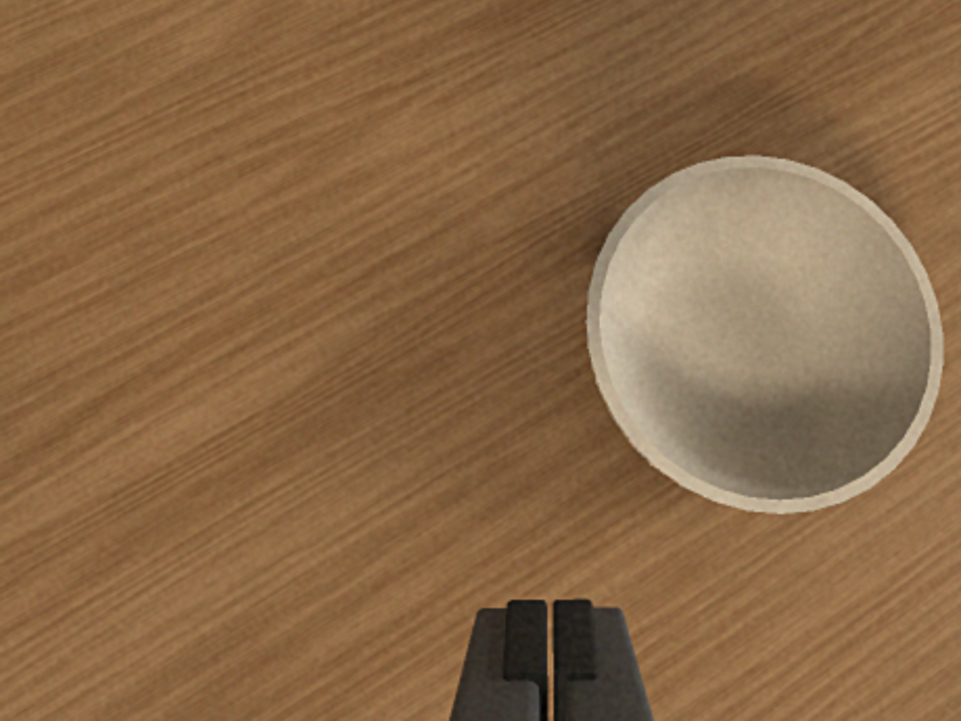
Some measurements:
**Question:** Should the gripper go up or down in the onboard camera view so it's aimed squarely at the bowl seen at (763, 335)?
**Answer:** up

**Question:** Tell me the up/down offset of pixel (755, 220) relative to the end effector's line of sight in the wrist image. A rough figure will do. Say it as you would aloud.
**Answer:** up by four centimetres

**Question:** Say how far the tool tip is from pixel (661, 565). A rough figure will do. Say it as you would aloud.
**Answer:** ten centimetres

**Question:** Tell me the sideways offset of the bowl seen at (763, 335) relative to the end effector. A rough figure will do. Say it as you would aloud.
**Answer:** right by six centimetres

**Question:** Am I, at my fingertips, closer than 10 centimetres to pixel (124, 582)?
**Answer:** no

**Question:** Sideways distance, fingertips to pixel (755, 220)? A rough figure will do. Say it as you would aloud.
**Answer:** right by five centimetres

